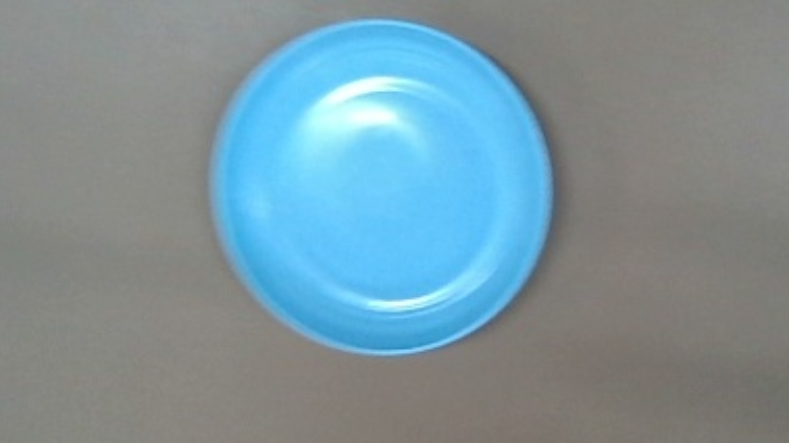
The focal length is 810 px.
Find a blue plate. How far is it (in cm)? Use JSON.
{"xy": [384, 181], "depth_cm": 49.6}
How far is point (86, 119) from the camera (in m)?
0.502
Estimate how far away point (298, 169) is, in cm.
49.6
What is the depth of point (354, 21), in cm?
46.0
